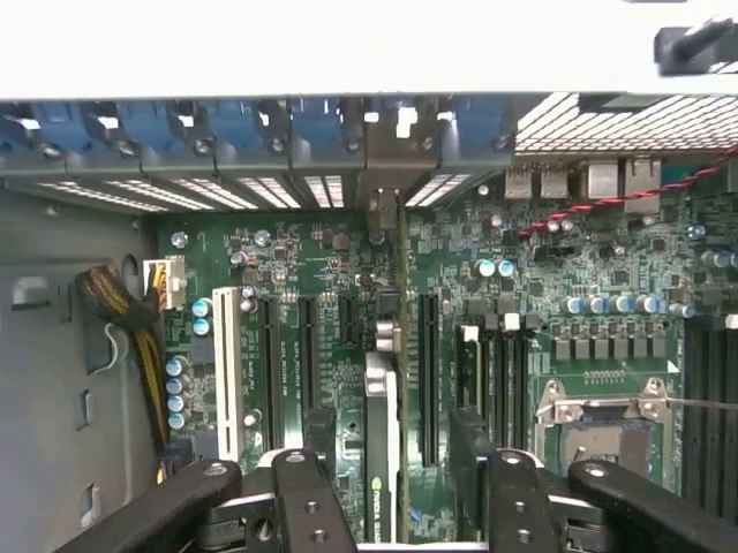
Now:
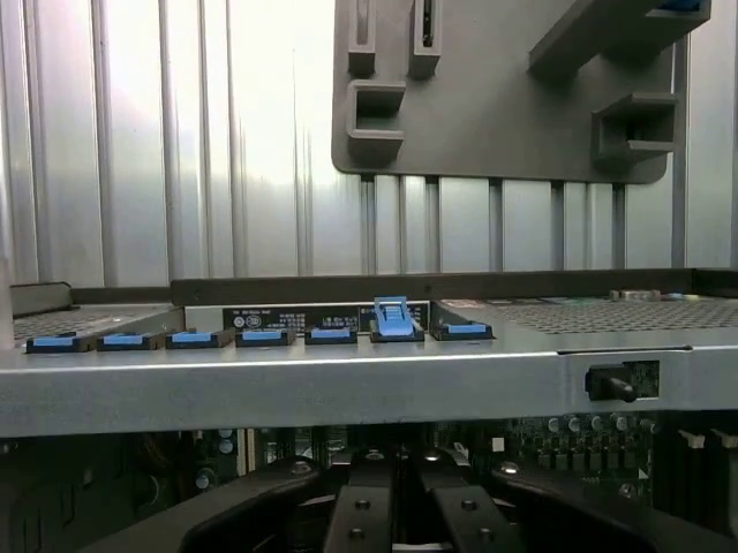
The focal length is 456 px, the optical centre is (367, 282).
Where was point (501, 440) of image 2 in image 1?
[515, 317]
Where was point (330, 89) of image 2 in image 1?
out of view
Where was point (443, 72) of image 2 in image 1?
out of view
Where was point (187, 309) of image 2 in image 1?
hidden
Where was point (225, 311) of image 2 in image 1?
hidden
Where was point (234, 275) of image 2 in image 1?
hidden
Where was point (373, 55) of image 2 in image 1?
out of view
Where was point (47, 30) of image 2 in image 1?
out of view
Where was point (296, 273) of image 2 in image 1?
hidden
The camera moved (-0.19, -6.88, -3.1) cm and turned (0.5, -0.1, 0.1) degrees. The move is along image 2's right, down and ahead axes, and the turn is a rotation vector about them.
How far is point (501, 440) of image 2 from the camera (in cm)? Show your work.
Same point in image 1: (515, 317)
Lens distortion: small
With the camera's turn undone = (515, 317) rotated by (-0.5, 0.1, -0.1) degrees = (516, 321)
Parallax in y = 321 - 440 = -119 px
Pixels from centre = 321 - 282 = 39 px
Depth = (focal length * move down - pixels from centre * move ahead) / parallax = (456 * (-6.88) - 39 * (-3.1)) / (-119) = (-3137.28 - (-120.9)) / (-119) = -3016.38 / (-119) = 25.3 cm
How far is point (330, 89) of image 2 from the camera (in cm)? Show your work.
Same point in image 1: out of view, so can't triangulate
Depth: about 27.5 cm
